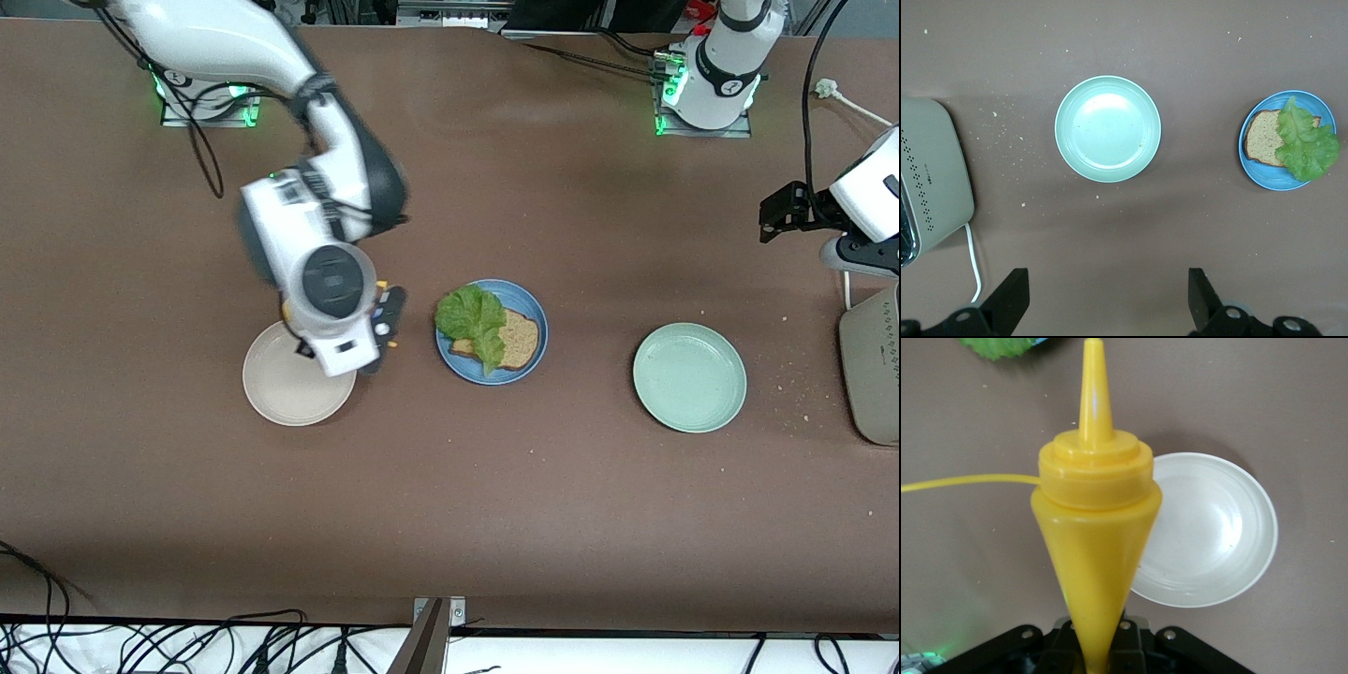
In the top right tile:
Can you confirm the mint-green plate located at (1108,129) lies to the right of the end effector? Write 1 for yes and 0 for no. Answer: 0
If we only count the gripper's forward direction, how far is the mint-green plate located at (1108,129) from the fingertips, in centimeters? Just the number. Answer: 37.1
